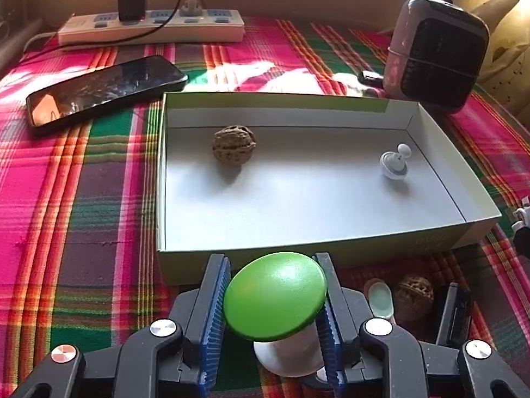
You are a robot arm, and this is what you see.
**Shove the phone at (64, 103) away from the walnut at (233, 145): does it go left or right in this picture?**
Left

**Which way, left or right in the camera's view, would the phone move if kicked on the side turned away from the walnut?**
Right

